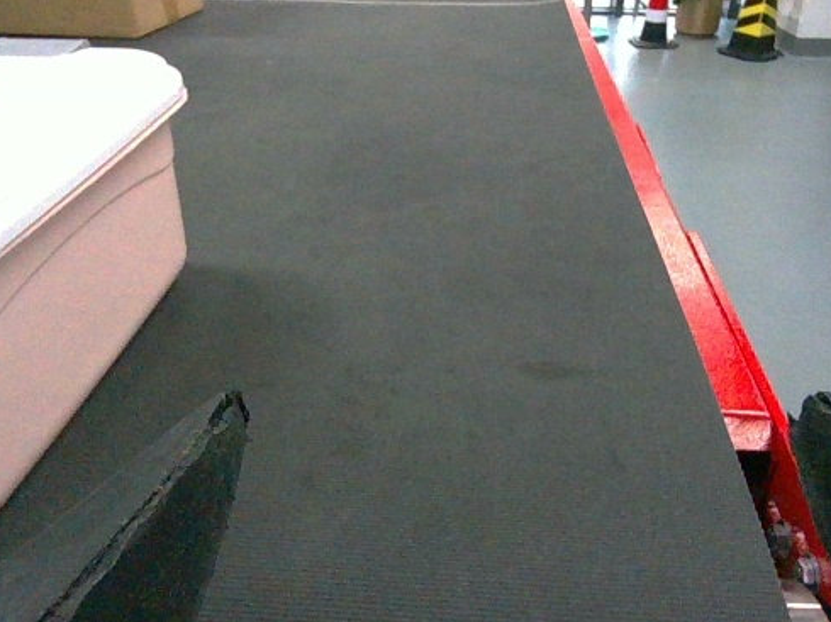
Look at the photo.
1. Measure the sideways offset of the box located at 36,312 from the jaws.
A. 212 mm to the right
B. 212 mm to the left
B
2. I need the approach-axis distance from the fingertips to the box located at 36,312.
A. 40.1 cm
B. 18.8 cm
B
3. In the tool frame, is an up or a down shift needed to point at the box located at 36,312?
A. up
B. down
B
